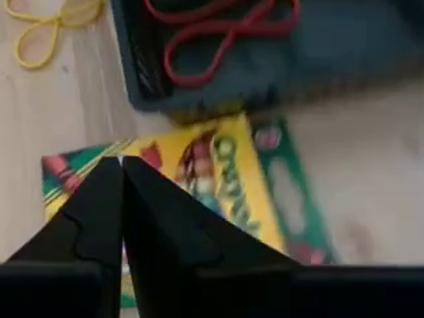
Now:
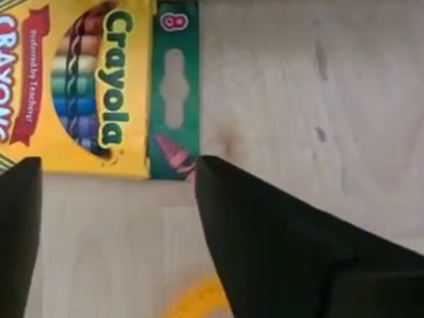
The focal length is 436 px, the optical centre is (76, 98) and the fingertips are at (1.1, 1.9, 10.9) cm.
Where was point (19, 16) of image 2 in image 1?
[131, 155]
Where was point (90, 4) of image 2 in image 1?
[193, 134]
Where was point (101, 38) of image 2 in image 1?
[212, 160]
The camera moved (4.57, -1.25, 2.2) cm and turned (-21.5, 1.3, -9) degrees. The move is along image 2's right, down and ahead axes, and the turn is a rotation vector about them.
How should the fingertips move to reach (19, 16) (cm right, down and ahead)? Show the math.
Match in image 1: (131, 155)
Lens distortion: small
With the camera's turn undone = (131, 155) rotated by (21.5, -1.3, 9) degrees = (125, -3)
Parallax in x = 125 - 19 = 106 px
Pixels from centre = 125 - 76 = 49 px
Depth = (focal length × move right - pixels from centre × move ahead) / parallax = (436 × 4.57 - 49 × 2.2) / 106 = (1992.52 - 107.8) / 106 = 1884.72 / 106 = 17.8 cm
Right of the camera = (x - centre x) × depth / focal length = (19 - 76) × 17.8 / 436 = -2.3 cm
Down from the camera = (y - centre y) × depth / focal length = (16 - 98) × 17.8 / 436 = -3.3 cm
From the fingertips = (right, down, depth) - fingertips = (-2.3, -3.3, 17.8) - (1.1, 1.9, 10.9) = (-3.4, -5.2, 6.9) cm
Would the fingertips close on that exact spot? no
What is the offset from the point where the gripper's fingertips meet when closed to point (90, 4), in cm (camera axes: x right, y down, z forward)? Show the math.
Match in image 1: (193, 134)
Lens distortion: small
With the camera's turn undone = (193, 134) rotated by (21.5, -1.3, 9) degrees = (192, -14)
Parallax in x = 192 - 90 = 102 px
Pixels from centre = 192 - 76 = 116 px
Depth = (focal length × move right - pixels from centre × move ahead) / parallax = (436 × 4.57 - 116 × 2.2) / 102 = (1992.52 - 255.2) / 102 = 1737.32 / 102 = 17.0 cm
Right of the camera = (x - centre x) × depth / focal length = (90 - 76) × 17.0 / 436 = 0.5 cm
Down from the camera = (y - centre y) × depth / focal length = (4 - 98) × 17.0 / 436 = -3.7 cm
From the fingertips = (right, down, depth) - fingertips = (0.5, -3.7, 17.0) - (1.1, 1.9, 10.9) = (-0.6, -5.6, 6.1) cm
Would the fingertips close on that exact spot? no
